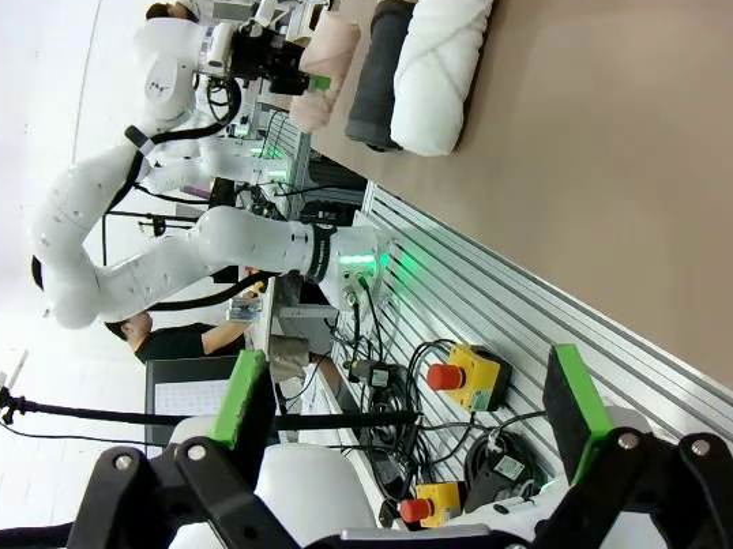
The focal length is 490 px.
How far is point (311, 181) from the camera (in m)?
2.195
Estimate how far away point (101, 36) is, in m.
4.595
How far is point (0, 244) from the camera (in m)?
4.203
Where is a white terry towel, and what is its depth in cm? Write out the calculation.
Position in the image: (439, 55)
Edges: (402, 49), (475, 67)
Apparent size = sqrt((475 - 402)^2 + (67 - 49)^2) = 75 px
Physical size ≈ 8.3 cm
Depth = focal length * physical size / apparent size = 490 * 8.3 / 75 = 54.2 cm
